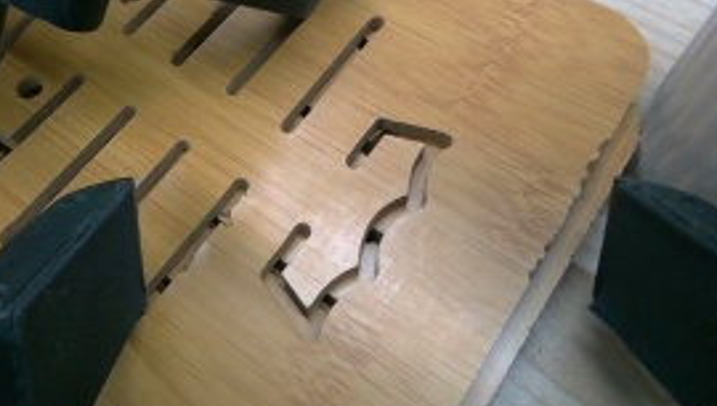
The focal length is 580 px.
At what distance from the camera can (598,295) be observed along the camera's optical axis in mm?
100

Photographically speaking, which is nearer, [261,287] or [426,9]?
[261,287]

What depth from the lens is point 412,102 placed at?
0.117 metres

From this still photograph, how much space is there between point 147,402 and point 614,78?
0.106 m

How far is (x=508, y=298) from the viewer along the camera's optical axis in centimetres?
10.2

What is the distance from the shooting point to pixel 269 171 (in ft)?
0.363

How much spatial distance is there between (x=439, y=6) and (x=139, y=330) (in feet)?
0.294

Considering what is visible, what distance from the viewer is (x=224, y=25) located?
124 millimetres

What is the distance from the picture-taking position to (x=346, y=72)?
119 millimetres

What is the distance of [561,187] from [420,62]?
0.038m

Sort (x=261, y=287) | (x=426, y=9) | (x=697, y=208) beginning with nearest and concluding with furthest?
(x=697, y=208) → (x=261, y=287) → (x=426, y=9)

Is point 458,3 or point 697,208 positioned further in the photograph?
point 458,3

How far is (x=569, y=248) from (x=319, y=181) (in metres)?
0.048

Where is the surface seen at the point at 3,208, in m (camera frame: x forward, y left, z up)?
(0.101, 0.065, -0.001)

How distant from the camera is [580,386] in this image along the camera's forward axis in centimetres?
10.9

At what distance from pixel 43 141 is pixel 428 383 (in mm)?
88

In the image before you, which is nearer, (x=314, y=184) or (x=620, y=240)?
(x=620, y=240)

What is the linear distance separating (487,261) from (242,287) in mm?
44

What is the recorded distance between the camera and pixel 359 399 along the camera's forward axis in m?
0.096

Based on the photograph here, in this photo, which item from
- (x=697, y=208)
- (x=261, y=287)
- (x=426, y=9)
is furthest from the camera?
(x=426, y=9)

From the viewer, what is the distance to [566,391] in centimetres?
10.8

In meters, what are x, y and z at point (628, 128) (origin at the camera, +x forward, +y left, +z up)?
(0.115, -0.052, 0.015)

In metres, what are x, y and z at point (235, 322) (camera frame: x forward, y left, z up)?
(0.100, 0.022, -0.021)
